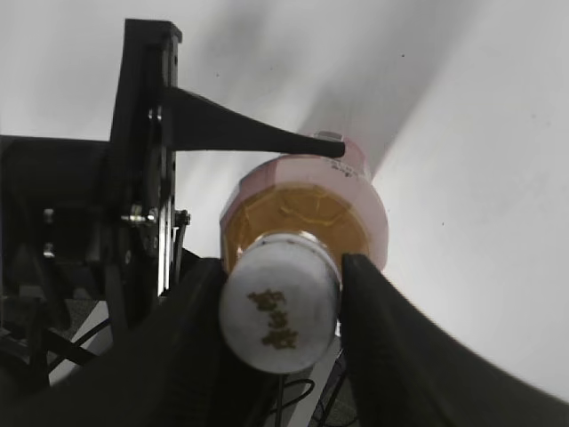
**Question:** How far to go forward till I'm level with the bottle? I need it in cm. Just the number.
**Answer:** 2.2

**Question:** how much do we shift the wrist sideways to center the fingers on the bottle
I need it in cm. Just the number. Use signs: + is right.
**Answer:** 0.7

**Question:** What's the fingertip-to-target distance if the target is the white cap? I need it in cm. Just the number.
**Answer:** 2.3

